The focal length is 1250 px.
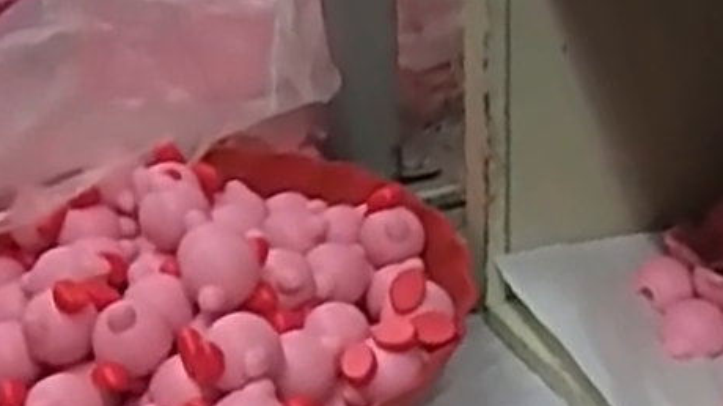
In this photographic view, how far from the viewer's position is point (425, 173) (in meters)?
0.68

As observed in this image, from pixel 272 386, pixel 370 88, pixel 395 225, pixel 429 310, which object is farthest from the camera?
pixel 370 88

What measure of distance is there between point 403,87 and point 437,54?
2.7 cm

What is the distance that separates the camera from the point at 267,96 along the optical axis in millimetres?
518

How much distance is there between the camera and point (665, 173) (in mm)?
581

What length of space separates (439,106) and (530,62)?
221mm

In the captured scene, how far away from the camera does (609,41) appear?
0.55m

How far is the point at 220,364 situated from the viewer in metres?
0.44

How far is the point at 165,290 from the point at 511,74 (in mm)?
165

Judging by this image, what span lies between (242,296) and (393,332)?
58mm

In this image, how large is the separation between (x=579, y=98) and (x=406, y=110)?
0.20 metres

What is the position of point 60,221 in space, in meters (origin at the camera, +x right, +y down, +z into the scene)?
(-0.133, 0.008, 0.559)

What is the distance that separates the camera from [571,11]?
528mm

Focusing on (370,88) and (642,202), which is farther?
(370,88)

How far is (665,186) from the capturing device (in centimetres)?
58.3

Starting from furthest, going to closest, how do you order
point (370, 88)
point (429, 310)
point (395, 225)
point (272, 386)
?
1. point (370, 88)
2. point (395, 225)
3. point (429, 310)
4. point (272, 386)

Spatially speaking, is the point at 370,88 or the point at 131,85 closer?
the point at 131,85

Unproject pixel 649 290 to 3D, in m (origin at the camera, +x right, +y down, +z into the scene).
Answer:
(0.124, 0.038, 0.537)

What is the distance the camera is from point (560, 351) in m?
0.52

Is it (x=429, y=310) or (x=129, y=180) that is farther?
(x=129, y=180)

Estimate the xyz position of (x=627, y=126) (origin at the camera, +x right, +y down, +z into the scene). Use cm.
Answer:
(12.1, -3.5, 56.4)

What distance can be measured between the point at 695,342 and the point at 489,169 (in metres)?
0.11

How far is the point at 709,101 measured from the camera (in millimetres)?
590
